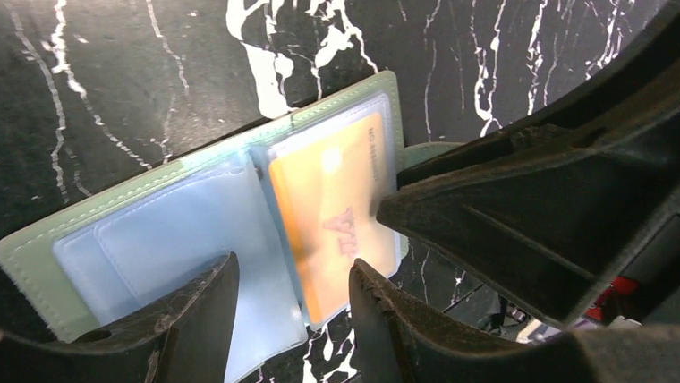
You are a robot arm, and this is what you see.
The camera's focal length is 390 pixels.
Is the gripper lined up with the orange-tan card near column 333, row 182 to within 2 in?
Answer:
yep
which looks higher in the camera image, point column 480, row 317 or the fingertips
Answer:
the fingertips
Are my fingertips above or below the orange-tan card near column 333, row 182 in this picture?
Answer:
below
